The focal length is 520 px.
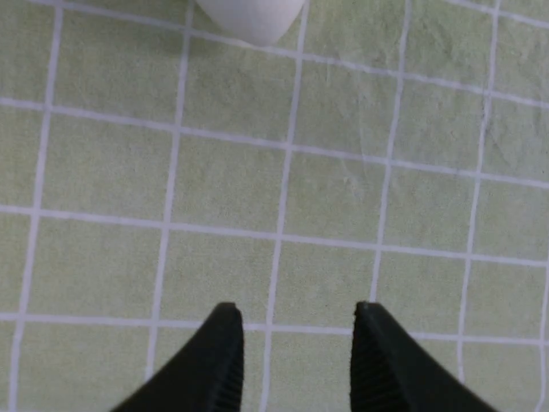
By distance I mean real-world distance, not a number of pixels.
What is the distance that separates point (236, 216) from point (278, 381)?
0.243 feet

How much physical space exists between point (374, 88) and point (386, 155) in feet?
0.100

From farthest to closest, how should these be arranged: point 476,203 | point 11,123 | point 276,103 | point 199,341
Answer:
point 476,203 → point 276,103 → point 11,123 → point 199,341

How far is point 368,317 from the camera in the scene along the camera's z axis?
10.4 centimetres

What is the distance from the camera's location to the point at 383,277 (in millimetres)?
235

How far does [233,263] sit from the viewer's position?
0.217m

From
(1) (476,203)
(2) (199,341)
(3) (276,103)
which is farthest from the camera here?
(1) (476,203)

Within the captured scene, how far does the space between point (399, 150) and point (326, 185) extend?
0.129 feet

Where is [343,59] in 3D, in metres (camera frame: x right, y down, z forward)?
(0.030, -0.065, 0.228)

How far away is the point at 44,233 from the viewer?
198 millimetres

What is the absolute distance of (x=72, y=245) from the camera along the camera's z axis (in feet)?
0.657

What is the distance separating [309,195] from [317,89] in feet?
0.152

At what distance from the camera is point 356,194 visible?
0.758 feet

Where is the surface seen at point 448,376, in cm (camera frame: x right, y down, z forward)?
(2.8, 2.8, 8.3)

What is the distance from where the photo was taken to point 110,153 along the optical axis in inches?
8.01

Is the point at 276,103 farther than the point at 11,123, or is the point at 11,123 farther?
the point at 276,103

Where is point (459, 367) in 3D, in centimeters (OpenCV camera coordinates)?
(8.9, 7.7, 24.6)

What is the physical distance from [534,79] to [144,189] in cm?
19.6

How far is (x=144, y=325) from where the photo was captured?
0.680 feet

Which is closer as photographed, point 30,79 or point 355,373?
point 355,373

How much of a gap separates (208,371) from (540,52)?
247mm

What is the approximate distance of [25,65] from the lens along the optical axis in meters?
0.195

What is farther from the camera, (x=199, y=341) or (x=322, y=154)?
(x=322, y=154)
